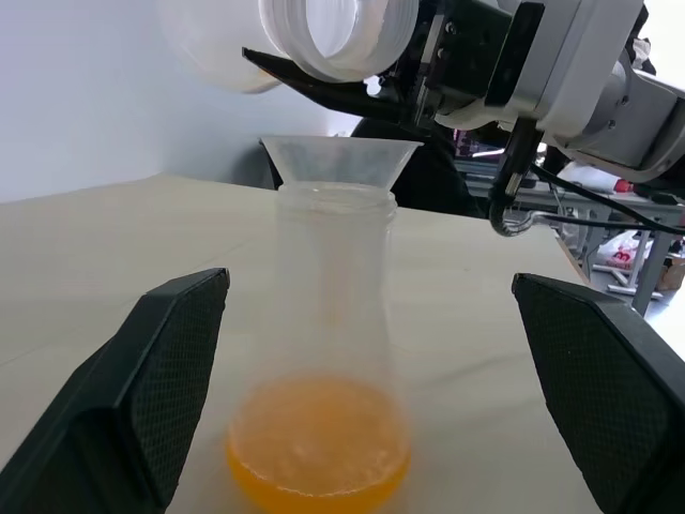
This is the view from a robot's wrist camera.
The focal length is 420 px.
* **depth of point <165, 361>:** 66 mm
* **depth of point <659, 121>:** 223 mm
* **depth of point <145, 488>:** 63 mm
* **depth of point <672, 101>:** 220 mm
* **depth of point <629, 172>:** 238 mm
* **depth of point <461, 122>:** 192 mm
